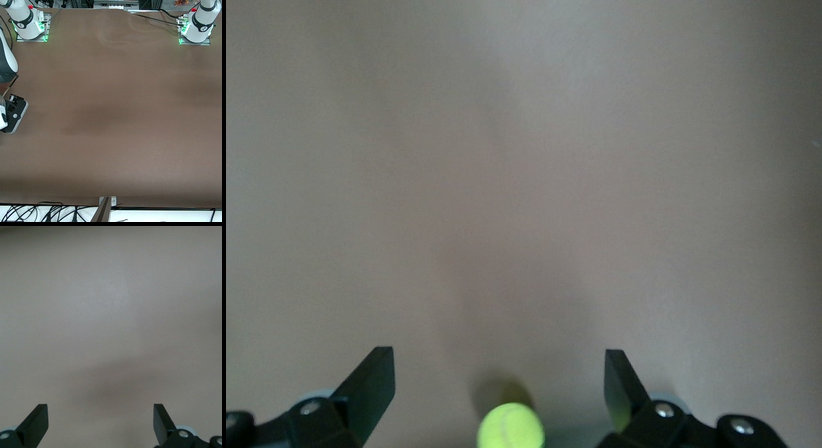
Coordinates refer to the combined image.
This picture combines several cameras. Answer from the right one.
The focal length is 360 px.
Operator: Measure how far the tennis ball located at (x=510, y=429) is from the gripper's fingertips. Tell me briefly.
Robot: Distance is 0.247 meters.
